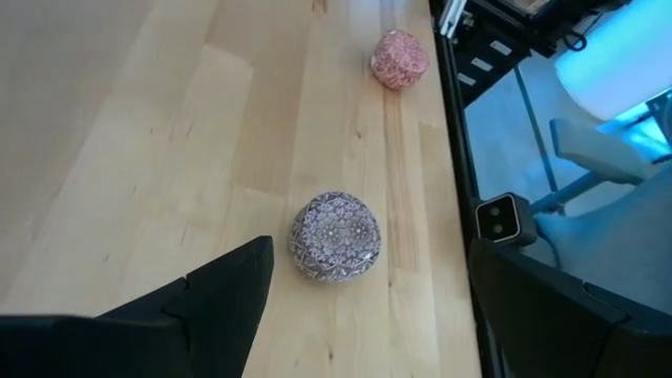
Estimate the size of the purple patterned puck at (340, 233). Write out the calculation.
True size ~ 6.5 cm
Edges: (303, 271), (366, 208)
Apparent size = sqrt((366 - 303)**2 + (271 - 208)**2) = 89 px
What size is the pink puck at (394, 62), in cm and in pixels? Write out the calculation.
True size ~ 6.3 cm
Edges: (378, 79), (417, 40)
Apparent size = sqrt((417 - 378)**2 + (79 - 40)**2) = 55 px
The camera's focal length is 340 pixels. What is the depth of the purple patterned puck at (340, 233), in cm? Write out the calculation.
Depth = focal length * true size / apparent size = 340 * 6.5 / 89 = 24.8 cm
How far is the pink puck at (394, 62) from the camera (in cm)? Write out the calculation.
Depth = focal length * true size / apparent size = 340 * 6.3 / 55 = 38.9 cm
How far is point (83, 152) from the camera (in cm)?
22.2
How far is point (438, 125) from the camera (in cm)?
41.4
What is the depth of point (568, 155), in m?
0.637
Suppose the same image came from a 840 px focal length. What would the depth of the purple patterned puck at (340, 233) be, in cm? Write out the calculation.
Depth = focal length * true size / apparent size = 840 * 6.5 / 89 = 61.3 cm
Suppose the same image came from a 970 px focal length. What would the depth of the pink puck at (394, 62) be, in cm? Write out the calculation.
Depth = focal length * true size / apparent size = 970 * 6.3 / 55 = 111.1 cm
